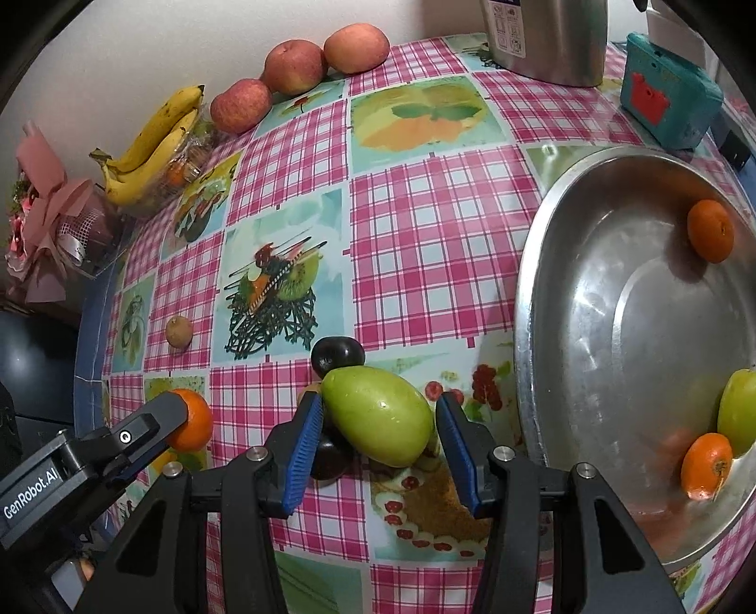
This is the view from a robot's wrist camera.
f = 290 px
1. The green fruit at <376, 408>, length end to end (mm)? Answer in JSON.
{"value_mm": 50}
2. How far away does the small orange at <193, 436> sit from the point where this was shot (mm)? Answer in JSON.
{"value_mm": 119}
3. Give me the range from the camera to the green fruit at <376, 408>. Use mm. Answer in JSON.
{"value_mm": 108}
